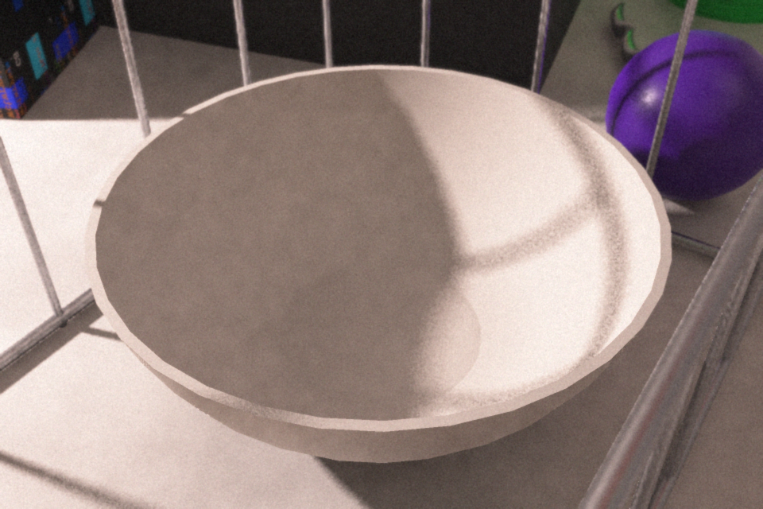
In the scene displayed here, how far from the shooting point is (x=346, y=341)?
281mm

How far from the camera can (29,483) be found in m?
0.244

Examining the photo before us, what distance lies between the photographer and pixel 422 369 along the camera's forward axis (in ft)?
0.891

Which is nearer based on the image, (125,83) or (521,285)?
(521,285)

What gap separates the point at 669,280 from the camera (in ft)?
1.016

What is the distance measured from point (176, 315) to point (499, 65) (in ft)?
0.710

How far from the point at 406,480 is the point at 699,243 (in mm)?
153

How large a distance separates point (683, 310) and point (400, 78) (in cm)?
13.3

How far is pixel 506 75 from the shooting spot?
1.330 ft

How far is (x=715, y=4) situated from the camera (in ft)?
1.549

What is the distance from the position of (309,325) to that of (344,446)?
9.6 cm

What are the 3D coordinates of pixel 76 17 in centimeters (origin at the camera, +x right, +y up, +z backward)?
(-16.2, 12.6, -44.3)

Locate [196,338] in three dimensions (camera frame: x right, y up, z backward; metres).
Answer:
(-0.058, -0.026, -0.263)

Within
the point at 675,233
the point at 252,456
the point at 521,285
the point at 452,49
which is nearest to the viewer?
the point at 252,456

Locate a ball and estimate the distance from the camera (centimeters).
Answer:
(699, 114), 30.2 centimeters

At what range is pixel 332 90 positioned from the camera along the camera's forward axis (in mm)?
313

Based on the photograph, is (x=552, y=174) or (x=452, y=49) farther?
(x=452, y=49)

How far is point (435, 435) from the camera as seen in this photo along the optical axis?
190 millimetres
